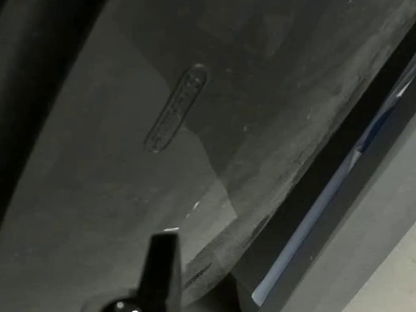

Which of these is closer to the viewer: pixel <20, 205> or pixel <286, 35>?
Pixel <20, 205>
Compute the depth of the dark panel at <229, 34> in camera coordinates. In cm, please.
22.6 cm
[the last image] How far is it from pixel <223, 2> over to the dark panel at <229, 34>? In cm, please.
1.7 cm
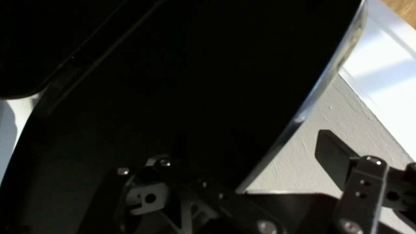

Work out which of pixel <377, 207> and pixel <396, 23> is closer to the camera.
Pixel <377, 207>
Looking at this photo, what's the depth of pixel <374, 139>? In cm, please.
47.8 cm
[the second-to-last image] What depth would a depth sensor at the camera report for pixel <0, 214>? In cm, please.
21.6 cm
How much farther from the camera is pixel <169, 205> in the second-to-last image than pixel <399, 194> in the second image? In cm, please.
16.9 cm
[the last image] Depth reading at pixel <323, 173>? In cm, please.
48.7 cm
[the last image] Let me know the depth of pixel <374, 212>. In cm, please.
7.6 cm
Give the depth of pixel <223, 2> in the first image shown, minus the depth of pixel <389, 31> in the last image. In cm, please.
-67.0 cm
